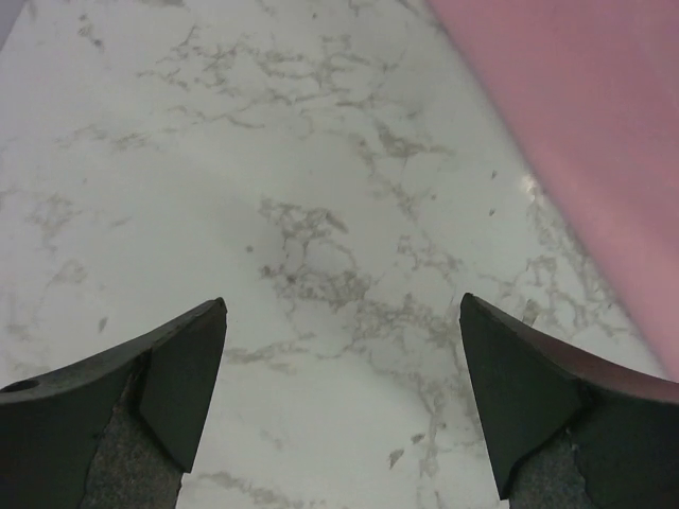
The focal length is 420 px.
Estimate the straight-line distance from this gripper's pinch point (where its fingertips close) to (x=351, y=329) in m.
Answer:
0.130

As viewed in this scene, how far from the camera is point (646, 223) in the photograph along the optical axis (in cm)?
23.9

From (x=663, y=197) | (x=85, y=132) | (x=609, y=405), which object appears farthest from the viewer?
(x=85, y=132)

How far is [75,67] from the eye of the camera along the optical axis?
288mm

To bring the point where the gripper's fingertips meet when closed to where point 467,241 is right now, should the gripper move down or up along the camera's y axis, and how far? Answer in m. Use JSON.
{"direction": "up", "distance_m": 0.028}

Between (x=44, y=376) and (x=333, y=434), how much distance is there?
0.231m

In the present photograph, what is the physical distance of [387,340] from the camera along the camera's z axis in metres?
0.273

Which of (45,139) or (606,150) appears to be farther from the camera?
(45,139)

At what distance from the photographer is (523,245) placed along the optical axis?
0.257 metres

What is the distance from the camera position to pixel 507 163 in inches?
10.00

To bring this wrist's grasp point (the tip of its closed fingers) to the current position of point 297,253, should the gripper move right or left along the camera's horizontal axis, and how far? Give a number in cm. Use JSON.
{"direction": "left", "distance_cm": 3.0}

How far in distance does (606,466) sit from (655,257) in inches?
8.84

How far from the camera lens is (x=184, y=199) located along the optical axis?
285 millimetres

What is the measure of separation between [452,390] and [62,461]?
0.242 metres

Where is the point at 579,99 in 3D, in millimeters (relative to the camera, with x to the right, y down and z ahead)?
(135, -90, 237)

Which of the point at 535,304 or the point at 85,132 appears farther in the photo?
the point at 85,132

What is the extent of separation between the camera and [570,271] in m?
0.254

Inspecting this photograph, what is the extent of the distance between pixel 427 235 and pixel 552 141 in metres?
0.091

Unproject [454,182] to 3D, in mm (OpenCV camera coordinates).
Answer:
(68, -46, 259)

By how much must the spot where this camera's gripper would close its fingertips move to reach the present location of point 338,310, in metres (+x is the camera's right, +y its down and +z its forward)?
(-0.003, 0.017, 0.127)

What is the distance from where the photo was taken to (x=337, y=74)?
0.866 ft

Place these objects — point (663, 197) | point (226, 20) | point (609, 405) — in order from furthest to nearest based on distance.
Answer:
point (226, 20), point (663, 197), point (609, 405)

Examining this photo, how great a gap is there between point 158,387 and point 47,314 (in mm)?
276

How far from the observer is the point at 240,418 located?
29.2 cm

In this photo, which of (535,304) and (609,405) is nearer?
(609,405)

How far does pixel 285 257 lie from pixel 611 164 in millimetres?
205

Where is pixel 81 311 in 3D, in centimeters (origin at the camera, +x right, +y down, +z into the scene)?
(-19.4, 4.1, 30.3)
